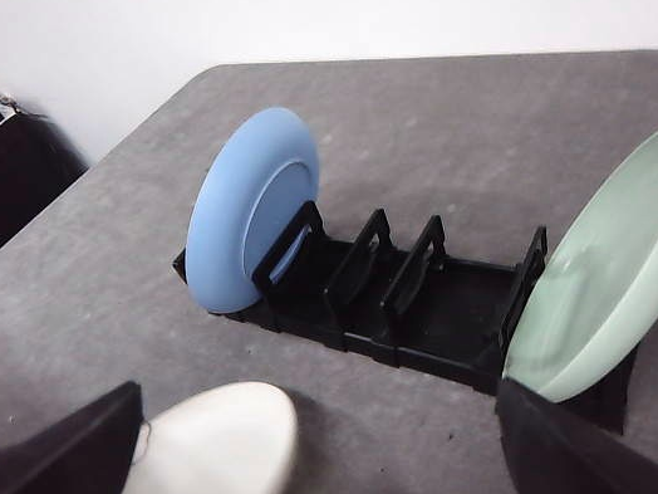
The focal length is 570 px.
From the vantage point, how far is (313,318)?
1.709 ft

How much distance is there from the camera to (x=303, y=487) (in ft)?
1.402

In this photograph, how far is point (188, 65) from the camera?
114.5 cm

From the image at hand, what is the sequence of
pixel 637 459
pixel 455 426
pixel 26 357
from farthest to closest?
pixel 26 357
pixel 455 426
pixel 637 459

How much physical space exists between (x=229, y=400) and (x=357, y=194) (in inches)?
11.25

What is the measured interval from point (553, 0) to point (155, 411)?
0.639m

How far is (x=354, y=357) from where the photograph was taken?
1.632 ft

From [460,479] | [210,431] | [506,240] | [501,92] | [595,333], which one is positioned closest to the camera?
[595,333]

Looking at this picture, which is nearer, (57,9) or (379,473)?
(379,473)

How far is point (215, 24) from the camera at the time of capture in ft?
3.352

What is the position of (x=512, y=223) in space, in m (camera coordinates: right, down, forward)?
(0.175, -0.023, 0.546)

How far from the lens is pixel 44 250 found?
0.819 m

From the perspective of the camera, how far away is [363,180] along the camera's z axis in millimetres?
676

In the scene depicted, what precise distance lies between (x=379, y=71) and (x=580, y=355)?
2.143 feet

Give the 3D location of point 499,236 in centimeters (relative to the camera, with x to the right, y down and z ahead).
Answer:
(16.1, -0.9, 54.1)

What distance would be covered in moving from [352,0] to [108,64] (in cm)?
71.0

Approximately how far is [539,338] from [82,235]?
65.0 cm

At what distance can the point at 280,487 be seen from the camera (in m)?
0.432

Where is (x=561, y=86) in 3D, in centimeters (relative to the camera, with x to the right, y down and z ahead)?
(27.0, -18.6, 67.3)

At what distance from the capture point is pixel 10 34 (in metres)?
1.439

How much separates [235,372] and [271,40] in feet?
2.129

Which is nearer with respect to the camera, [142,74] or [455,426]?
[455,426]

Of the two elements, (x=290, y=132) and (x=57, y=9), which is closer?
(x=290, y=132)
